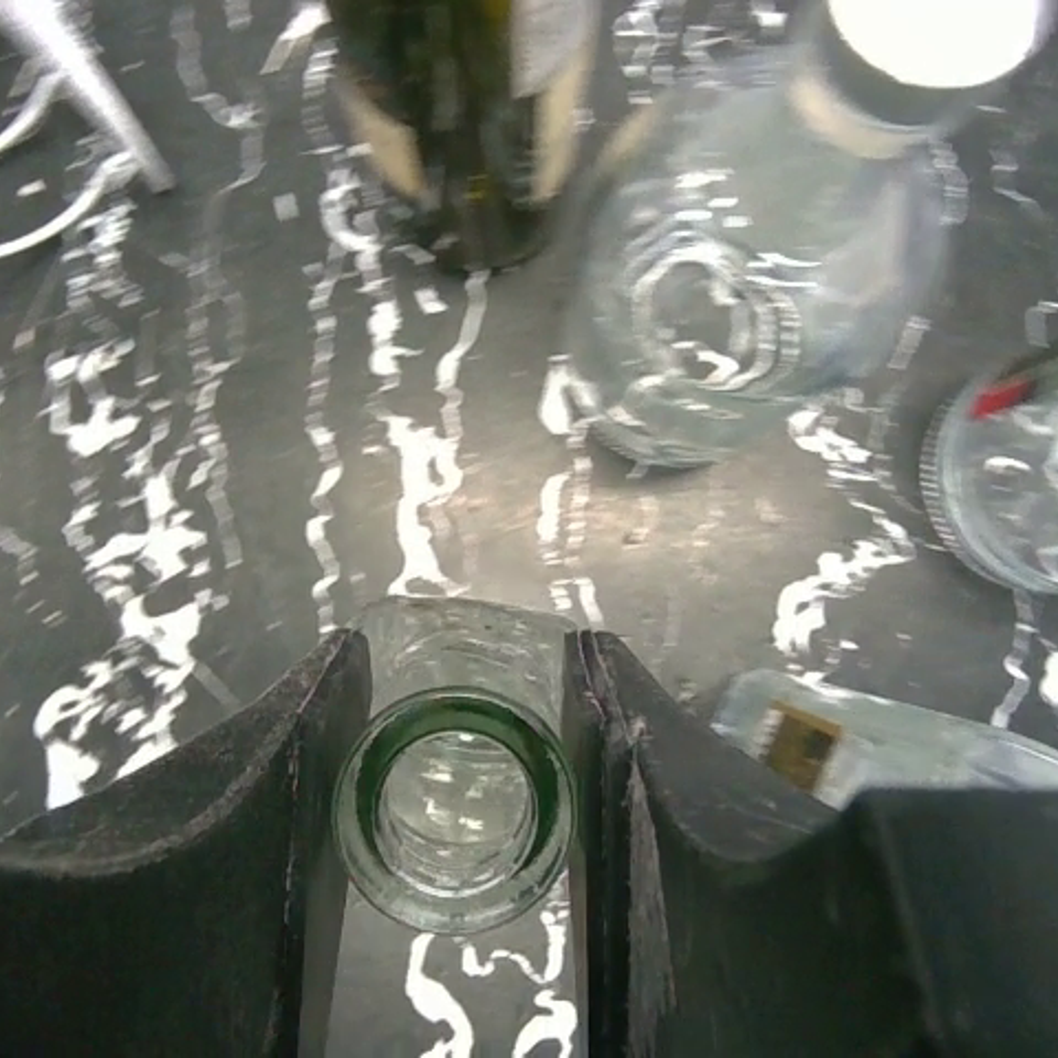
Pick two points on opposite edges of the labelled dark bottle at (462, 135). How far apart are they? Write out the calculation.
Actual size ≈ 6.7 cm
Endpoints: (355, 135), (576, 135)
Size in pixels = 576 − 355 = 221 px
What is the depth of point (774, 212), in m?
0.20
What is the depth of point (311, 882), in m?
0.10
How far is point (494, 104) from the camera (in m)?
0.25
